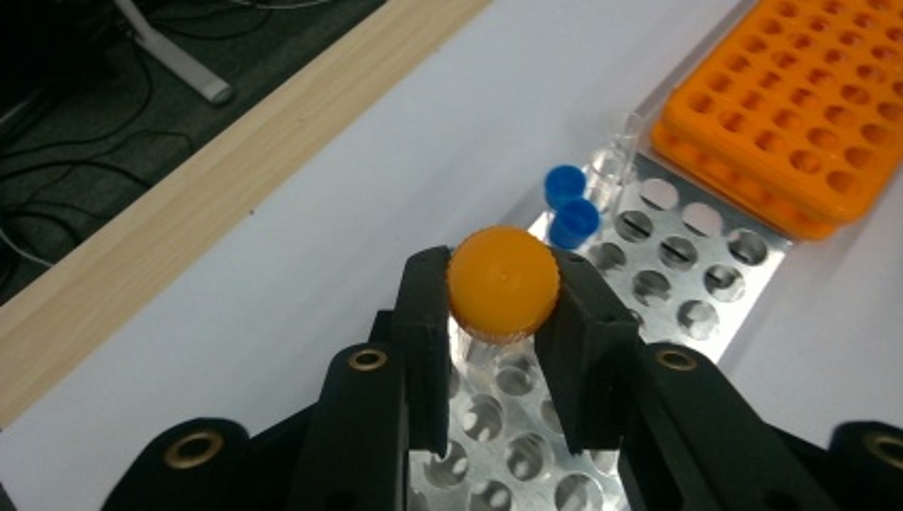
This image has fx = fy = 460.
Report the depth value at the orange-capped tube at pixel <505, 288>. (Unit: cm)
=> about 8.7 centimeters
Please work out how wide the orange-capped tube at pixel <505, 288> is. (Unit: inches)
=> about 0.8 inches
